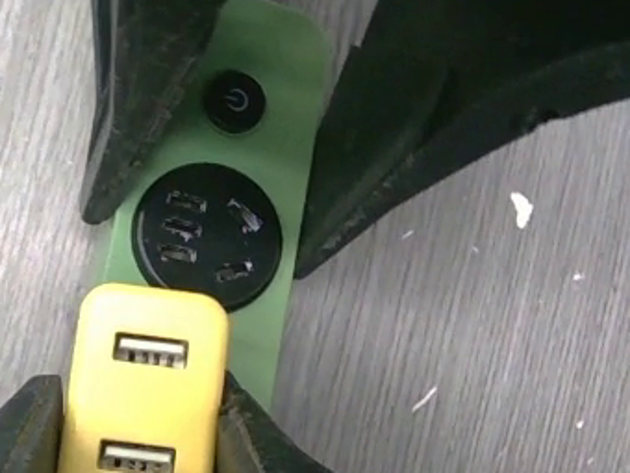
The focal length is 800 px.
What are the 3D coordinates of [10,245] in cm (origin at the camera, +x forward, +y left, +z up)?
(21.1, 8.4, -0.2)

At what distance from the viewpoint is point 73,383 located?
0.410 ft

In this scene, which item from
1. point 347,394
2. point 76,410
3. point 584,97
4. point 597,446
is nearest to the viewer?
point 76,410

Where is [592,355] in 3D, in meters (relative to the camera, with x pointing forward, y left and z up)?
(0.263, -0.082, -0.037)

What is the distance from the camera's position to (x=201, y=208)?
18.7cm

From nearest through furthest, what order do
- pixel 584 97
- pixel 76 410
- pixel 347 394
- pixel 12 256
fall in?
pixel 76 410 → pixel 584 97 → pixel 12 256 → pixel 347 394

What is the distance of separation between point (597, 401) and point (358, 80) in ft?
0.436

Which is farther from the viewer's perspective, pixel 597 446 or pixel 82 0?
pixel 597 446

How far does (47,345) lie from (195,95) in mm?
80

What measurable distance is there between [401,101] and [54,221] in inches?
3.97

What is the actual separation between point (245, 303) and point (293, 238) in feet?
0.069

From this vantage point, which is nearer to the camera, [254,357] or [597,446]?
[254,357]

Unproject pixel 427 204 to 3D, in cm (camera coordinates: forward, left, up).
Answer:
(25.0, -3.2, 0.9)

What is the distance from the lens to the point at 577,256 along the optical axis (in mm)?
264

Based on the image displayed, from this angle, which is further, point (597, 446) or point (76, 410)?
point (597, 446)

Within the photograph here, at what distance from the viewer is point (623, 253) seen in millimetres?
269

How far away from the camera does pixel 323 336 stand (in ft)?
0.776

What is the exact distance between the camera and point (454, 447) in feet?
0.808

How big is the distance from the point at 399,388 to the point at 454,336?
0.023 metres

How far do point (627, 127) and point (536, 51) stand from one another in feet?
0.470

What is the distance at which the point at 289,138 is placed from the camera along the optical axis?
201mm

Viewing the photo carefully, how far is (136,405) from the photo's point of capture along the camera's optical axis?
0.412 ft

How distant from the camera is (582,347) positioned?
0.262 meters
